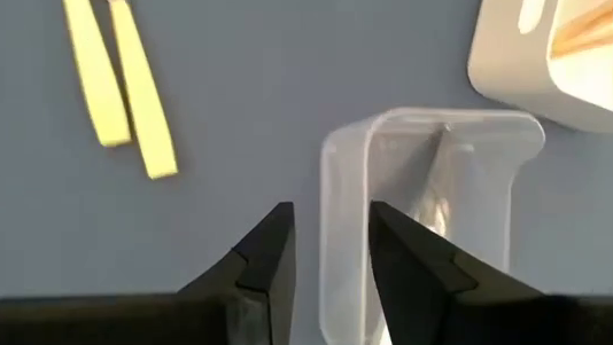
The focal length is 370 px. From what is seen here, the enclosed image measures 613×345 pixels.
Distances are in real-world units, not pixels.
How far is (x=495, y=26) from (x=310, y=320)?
0.907ft

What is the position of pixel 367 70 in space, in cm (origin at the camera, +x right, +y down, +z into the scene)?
(4.8, -8.0, 29.2)

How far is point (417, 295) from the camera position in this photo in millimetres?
74

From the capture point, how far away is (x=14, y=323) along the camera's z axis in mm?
36

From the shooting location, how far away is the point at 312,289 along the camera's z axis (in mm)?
294

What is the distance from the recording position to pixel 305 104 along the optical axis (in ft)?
0.912

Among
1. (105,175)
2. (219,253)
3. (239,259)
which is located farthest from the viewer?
(219,253)

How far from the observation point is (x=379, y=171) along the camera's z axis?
11.97 inches

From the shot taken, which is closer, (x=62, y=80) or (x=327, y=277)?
(x=62, y=80)

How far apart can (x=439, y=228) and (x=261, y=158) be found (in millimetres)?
168

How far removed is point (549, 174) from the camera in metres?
0.370

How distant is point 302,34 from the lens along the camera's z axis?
0.892 ft

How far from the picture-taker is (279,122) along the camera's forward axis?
0.272 metres

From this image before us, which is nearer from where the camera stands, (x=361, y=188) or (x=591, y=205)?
(x=361, y=188)

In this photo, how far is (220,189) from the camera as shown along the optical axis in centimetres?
26.3

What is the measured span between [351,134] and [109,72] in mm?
155

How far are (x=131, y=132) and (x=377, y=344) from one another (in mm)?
201

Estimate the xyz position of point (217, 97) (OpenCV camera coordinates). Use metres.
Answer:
(-0.061, -0.052, 0.256)

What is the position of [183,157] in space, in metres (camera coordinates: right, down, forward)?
(-0.084, -0.010, 0.252)

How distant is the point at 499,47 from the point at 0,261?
1.229ft

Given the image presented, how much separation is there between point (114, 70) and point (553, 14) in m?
0.289

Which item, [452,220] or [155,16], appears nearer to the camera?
[155,16]

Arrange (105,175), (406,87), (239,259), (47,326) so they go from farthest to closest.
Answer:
(406,87)
(105,175)
(239,259)
(47,326)
